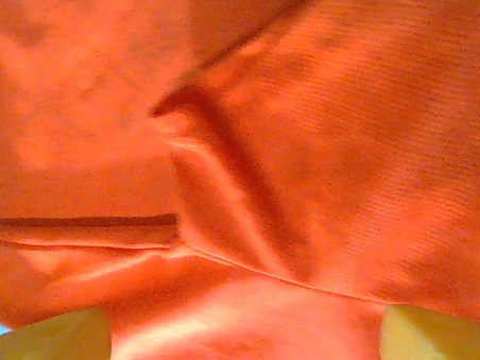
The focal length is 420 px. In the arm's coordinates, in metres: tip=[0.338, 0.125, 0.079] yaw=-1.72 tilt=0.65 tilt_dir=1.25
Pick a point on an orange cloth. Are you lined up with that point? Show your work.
Orange cloth: pixel (373, 156)
Spot straight below the gripper: (357, 220)
Offset right in the picture ≈ 0.004 m
Offset up in the picture ≈ 0.024 m
Picture right, in the arm's axes = (cos(yaw), sin(yaw)) = (cos(-1.72), sin(-1.72)) = (-0.149, -0.989)
Picture up, in the arm's axes = (-sin(yaw), cos(yaw)) = (0.989, -0.149)
Move = offset right × picture right + offset up × picture up = 0.004 × (-0.149, -0.989) + 0.024 × (0.989, -0.149) = (0.023, -0.008) m
Goal = tip + move = (0.338, 0.125) + (0.023, -0.008) = (0.361, 0.117) m
Distance to move = √(0.023² + (-0.008)²) = 0.024 m
Lined up (within 0.02 m)? 0.024 ≥ 0.02, so no
